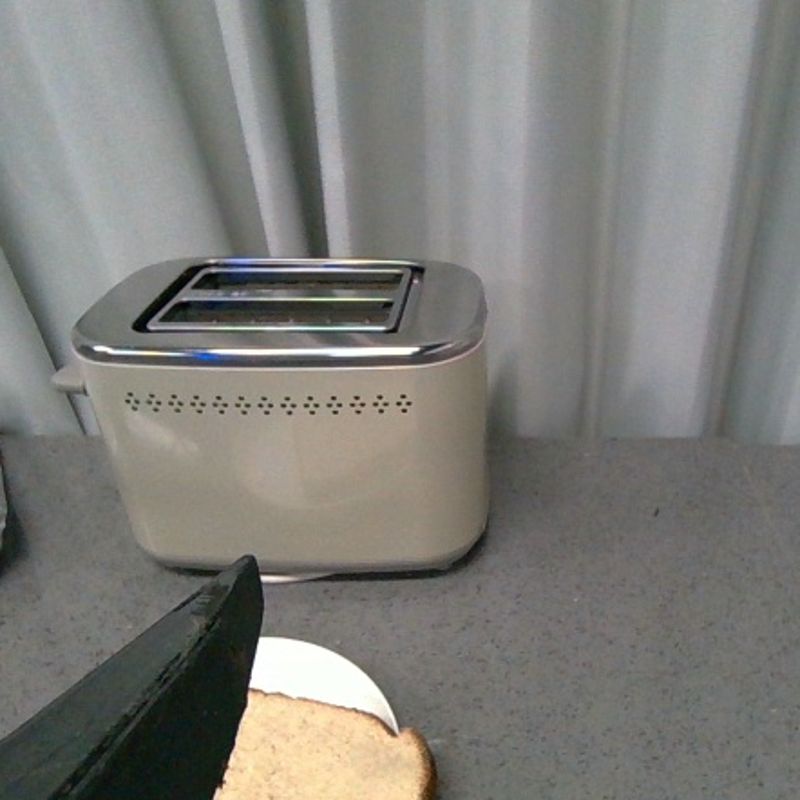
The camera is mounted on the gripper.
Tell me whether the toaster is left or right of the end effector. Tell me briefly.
Left, I think.

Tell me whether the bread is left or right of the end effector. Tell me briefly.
Left, I think.

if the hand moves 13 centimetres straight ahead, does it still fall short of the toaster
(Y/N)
Y.

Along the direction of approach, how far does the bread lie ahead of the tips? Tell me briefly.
Around 14.2 centimetres forward.

